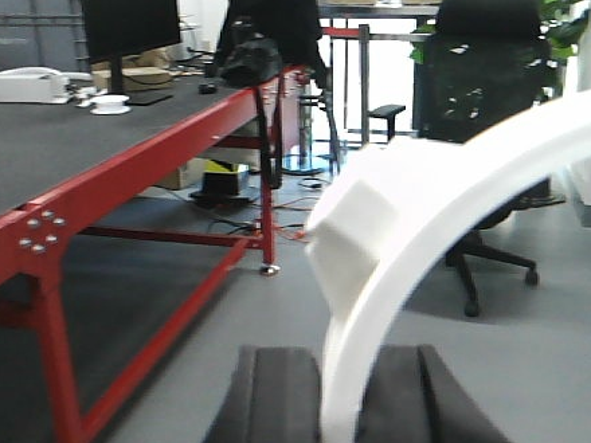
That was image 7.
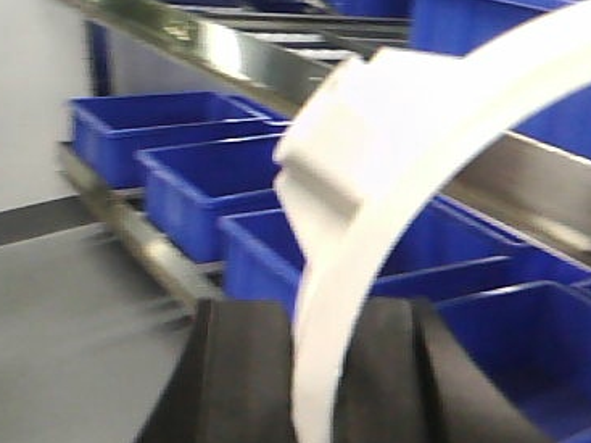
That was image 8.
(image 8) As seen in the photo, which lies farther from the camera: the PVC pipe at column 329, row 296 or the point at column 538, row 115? the point at column 538, row 115
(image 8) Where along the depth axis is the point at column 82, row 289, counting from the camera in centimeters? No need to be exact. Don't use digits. two hundred forty-four centimetres
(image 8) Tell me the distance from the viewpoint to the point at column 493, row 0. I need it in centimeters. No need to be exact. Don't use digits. ninety-two centimetres
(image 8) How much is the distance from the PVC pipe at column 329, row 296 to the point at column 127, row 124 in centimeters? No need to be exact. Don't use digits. two hundred twenty-eight centimetres
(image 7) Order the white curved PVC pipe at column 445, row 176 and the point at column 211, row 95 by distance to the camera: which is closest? the white curved PVC pipe at column 445, row 176
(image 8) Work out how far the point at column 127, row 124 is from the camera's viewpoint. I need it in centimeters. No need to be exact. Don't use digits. two hundred thirty centimetres
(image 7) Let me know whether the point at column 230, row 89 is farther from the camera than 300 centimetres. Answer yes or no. no
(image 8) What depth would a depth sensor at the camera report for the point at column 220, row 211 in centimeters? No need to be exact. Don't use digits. one hundred seventy-one centimetres
